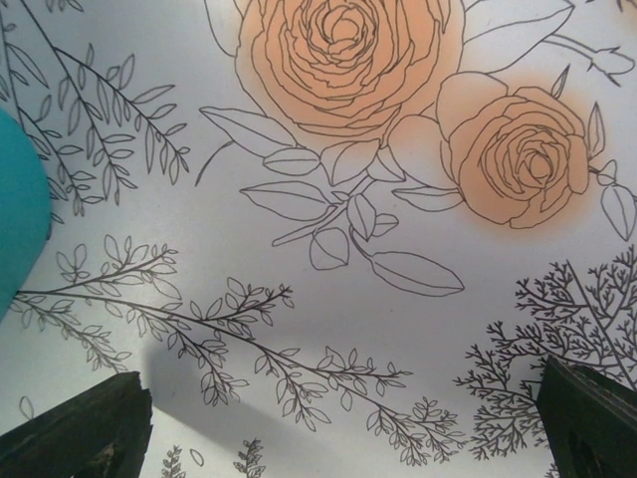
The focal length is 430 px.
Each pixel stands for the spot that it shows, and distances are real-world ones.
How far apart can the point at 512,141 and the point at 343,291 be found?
0.045m

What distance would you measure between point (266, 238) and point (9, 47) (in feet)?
0.200

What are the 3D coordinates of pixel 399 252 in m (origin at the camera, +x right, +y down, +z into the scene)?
(0.017, 0.003, 0.088)

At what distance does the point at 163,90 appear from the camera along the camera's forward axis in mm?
85

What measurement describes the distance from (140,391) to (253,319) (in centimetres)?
2.9

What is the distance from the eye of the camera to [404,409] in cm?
9.7

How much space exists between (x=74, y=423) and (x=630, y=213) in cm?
11.0

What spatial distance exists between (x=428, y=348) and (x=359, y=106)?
0.175 feet

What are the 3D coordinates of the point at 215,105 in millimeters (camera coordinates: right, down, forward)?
(-20, -26, 85)

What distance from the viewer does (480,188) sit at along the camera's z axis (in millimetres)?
83

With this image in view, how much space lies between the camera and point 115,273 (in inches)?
3.78

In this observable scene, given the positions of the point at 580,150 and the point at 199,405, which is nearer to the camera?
the point at 580,150

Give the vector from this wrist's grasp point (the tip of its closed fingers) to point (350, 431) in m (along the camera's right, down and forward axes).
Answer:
(0.000, 0.011, 0.006)

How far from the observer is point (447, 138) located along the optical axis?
8.2 cm

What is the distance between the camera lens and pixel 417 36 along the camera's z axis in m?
0.078

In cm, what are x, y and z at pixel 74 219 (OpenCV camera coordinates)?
(-5.2, -0.4, 9.4)

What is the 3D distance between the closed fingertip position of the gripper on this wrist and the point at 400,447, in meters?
0.020

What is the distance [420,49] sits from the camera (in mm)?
78

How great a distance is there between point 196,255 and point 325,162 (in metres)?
0.034

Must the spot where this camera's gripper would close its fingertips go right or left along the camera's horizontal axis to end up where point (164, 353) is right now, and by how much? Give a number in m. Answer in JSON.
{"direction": "left", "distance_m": 0.043}

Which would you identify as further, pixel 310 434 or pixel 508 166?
pixel 310 434

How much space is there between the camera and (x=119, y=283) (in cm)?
9.6

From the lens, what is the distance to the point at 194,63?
0.272 ft
